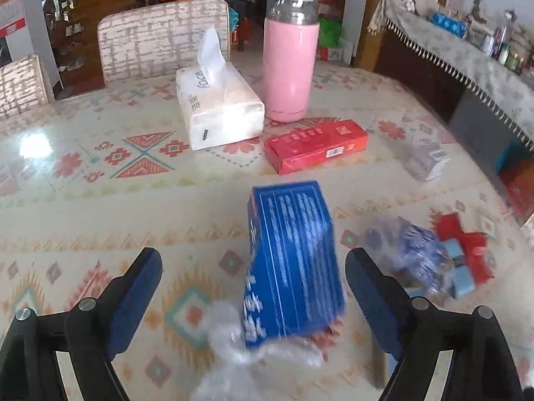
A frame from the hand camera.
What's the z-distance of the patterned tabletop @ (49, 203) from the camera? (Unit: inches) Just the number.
9.6
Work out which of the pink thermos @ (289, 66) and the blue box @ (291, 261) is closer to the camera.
blue box
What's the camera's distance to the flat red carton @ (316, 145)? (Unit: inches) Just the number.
11.4
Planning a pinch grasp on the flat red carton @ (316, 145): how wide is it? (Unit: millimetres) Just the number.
45
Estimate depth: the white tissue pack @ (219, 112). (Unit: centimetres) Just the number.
28.1
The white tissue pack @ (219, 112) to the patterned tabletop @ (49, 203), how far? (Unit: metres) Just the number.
0.247
